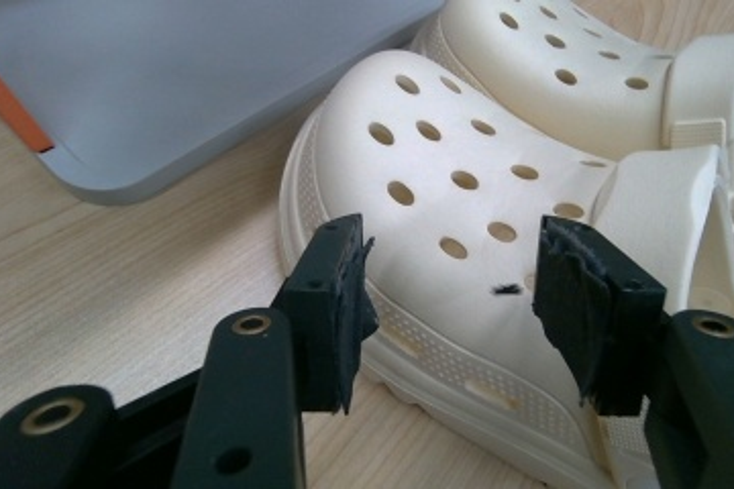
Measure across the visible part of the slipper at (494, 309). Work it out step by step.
True size ≈ 11.0 cm
Edge pixels: (458, 430), (548, 136)
Apparent size = √((548 − 458)² + (430 − 136)²) = 307 px
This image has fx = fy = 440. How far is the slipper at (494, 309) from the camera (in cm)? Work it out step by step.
Distance = focal length × true size / apparent size = 440 × 11.0 / 307 = 15.8 cm
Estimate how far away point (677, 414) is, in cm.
6.6
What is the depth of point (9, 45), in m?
0.19
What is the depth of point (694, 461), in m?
0.06
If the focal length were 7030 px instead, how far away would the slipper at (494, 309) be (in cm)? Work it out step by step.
Distance = focal length × true size / apparent size = 7030 × 11.0 / 307 = 251.9 cm
